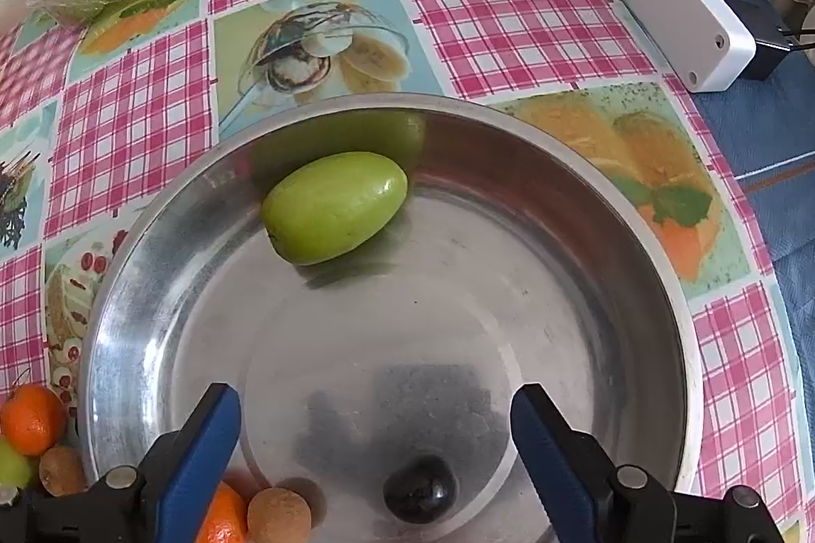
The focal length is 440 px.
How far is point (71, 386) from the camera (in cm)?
18.2
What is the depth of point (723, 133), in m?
0.174
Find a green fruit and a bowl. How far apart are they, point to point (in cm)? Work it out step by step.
Green fruit: at (329, 206), depth ~ 15.4 cm
Bowl: at (514, 266), depth ~ 16.9 cm
Gap in the image plane ~ 7.6 cm
Depth gap = 16.9 - 15.4 = 1.5 cm
Total distance = sqrt(gap in the image plane**2 + depth gap**2) = sqrt(7.6**2 + 1.5**2) = 7.7 cm
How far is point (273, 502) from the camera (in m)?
0.139
